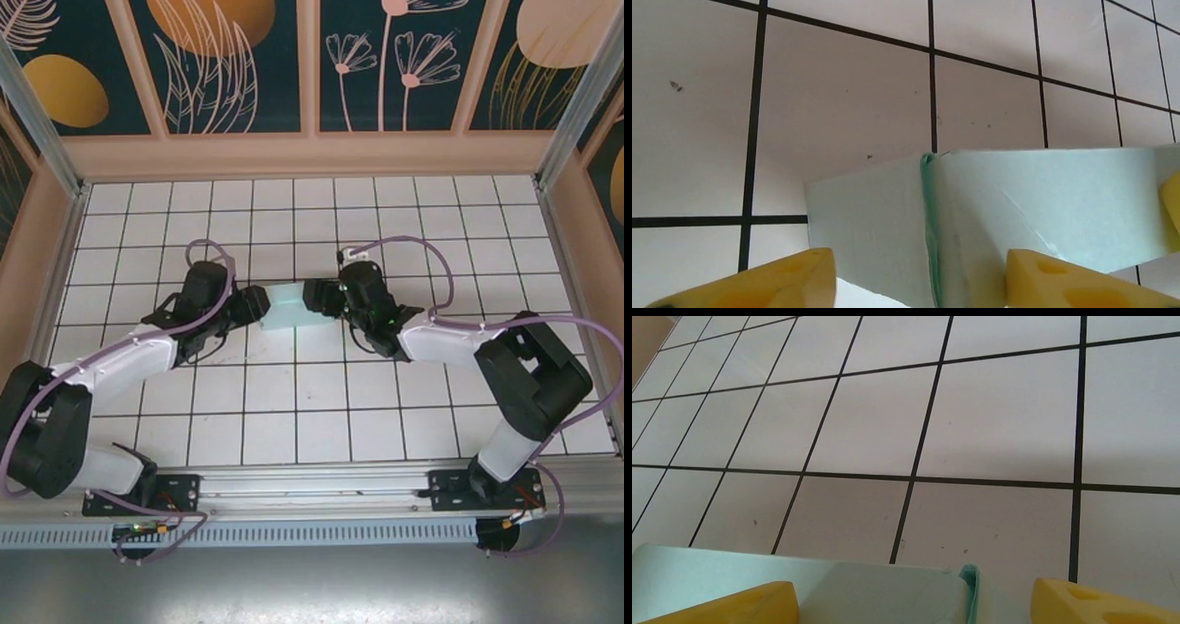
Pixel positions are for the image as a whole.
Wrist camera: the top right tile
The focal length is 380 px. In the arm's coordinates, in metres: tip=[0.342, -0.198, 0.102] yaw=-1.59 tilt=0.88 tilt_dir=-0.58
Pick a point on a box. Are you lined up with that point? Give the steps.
Box: pixel (1038, 214)
Where the gripper would land, going straight down: (918, 267)
Offset right in the picture ≈ 0.033 m
Offset up in the picture ≈ 0.014 m
Picture right, in the arm's axes = (cos(yaw), sin(yaw)) = (cos(-1.59), sin(-1.59)) = (-0.019, -1.000)
Picture up, in the arm's axes = (-sin(yaw), cos(yaw)) = (1.000, -0.019)
Move = offset right × picture right + offset up × picture up = 0.033 × (-0.019, -1.000) + 0.014 × (1.000, -0.019) = (0.013, -0.033) m
Target = tip + move = (0.342, -0.198) + (0.013, -0.033) = (0.355, -0.231) m
Length of the move = √(0.013² + (-0.033)²) = 0.035 m
Lined up (within 0.02 m)? 0.035 ≥ 0.02, so no
